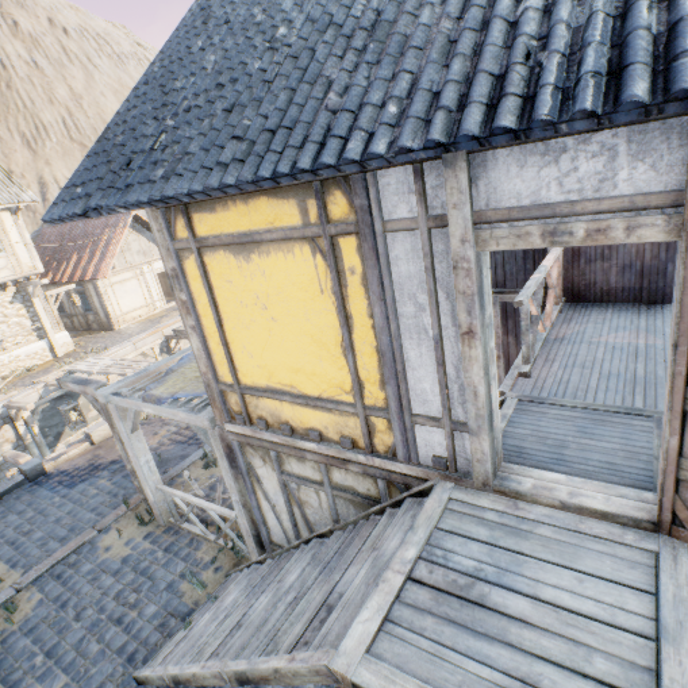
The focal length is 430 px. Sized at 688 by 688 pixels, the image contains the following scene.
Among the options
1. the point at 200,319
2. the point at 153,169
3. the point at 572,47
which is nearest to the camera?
the point at 572,47

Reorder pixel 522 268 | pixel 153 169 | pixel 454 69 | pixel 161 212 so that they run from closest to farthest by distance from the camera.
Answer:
pixel 454 69, pixel 153 169, pixel 161 212, pixel 522 268

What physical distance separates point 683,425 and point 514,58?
241 cm

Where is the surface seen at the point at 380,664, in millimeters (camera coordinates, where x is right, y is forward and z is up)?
(229, 2632, -1922)

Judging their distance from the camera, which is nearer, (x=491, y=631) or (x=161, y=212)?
(x=491, y=631)

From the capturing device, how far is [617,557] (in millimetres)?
2932

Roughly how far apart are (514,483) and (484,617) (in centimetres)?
123

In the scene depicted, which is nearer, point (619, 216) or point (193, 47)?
point (619, 216)

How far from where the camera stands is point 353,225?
351 cm

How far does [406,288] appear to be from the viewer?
3510mm

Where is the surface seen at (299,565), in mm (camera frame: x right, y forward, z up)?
(-487, 5015, -2513)

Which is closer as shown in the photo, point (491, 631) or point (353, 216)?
point (491, 631)

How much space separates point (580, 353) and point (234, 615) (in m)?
5.56

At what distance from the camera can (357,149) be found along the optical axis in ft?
8.65

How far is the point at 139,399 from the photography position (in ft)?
24.1

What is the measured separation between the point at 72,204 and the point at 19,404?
15.0 m

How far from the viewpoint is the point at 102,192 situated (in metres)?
4.52

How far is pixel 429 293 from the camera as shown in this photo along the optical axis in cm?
337

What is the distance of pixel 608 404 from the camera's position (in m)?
4.68

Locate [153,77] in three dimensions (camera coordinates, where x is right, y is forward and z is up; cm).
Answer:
(-236, 550, 334)

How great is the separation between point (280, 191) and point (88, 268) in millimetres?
24367

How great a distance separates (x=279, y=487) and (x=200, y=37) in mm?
5700

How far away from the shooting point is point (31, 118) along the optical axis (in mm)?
68261
